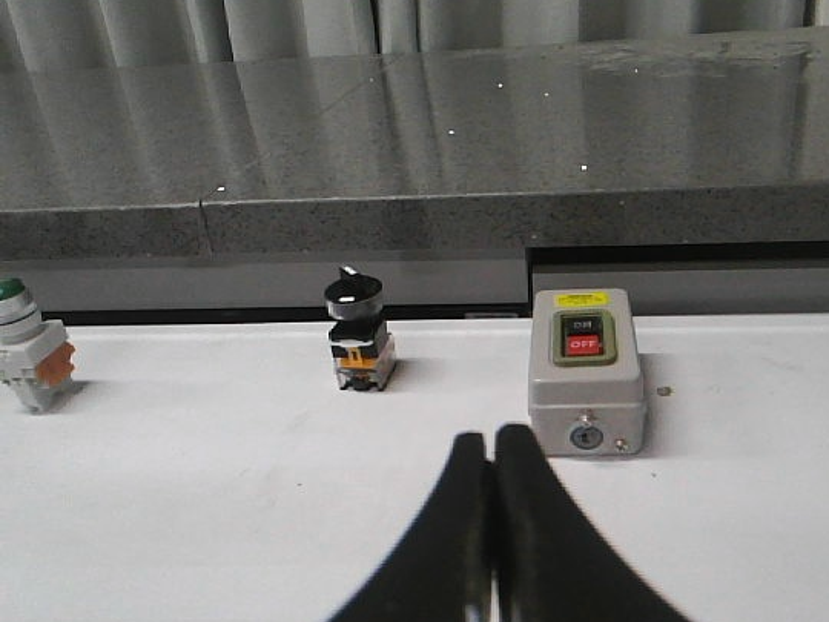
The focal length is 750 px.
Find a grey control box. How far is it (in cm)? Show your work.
Pixel: (588, 412)
Endpoints: (530, 372), (640, 372)
Apparent size = 640 - 530 = 110 px
Physical size ≈ 5.5 cm
Depth = focal length × physical size / apparent size = 750 × 5.5 / 110 = 37.5 cm
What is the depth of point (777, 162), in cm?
51.3
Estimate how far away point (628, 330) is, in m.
0.413
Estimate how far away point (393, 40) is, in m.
1.088
